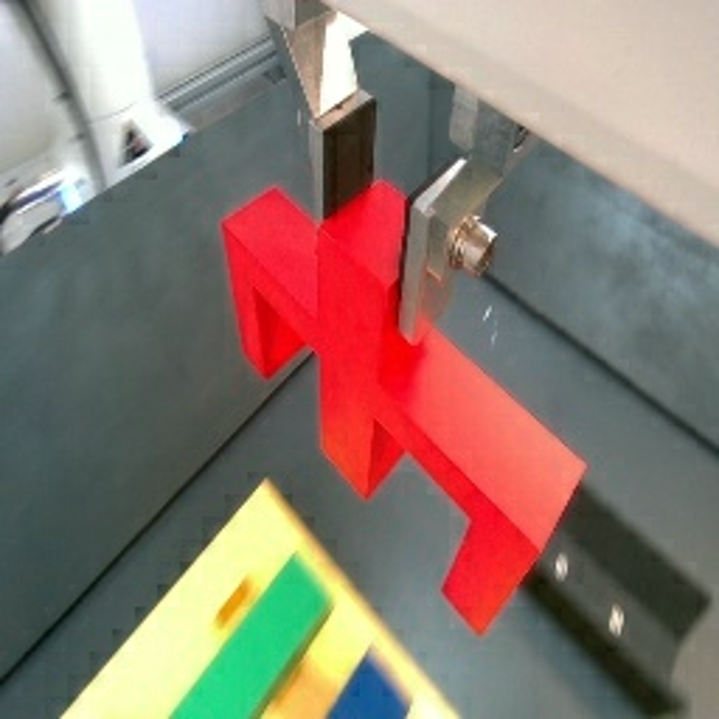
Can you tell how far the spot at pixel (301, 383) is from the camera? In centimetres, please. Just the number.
49.2
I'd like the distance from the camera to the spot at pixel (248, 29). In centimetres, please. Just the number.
91.2
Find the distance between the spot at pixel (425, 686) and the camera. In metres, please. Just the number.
0.303
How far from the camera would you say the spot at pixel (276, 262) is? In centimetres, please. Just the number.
18.4
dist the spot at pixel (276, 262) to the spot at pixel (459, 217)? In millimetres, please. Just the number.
94
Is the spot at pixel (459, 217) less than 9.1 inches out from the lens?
Yes
